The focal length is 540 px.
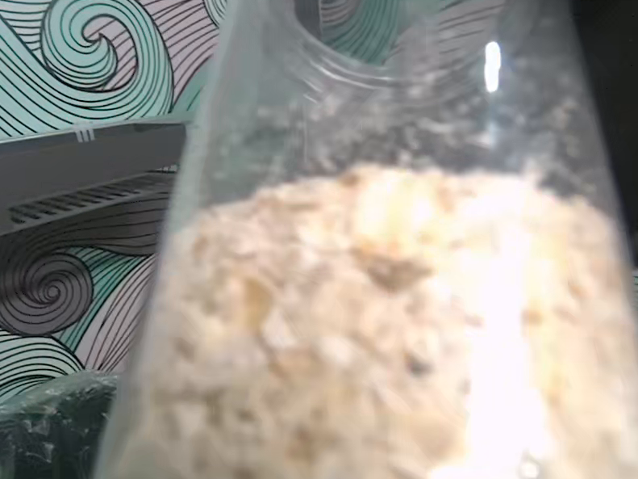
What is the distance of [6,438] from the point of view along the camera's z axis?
324 millimetres

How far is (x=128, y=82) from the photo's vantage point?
65.6cm

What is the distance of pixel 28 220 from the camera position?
0.449 m

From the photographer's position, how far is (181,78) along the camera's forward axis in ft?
2.322

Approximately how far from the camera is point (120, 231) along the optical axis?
26.92 inches

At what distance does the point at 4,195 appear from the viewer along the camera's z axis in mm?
433

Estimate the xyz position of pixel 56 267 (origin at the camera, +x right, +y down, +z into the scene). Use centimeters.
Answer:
(-31.2, 3.2, 63.1)

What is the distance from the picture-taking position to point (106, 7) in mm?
626

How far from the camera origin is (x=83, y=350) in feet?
2.189

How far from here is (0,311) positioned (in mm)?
593
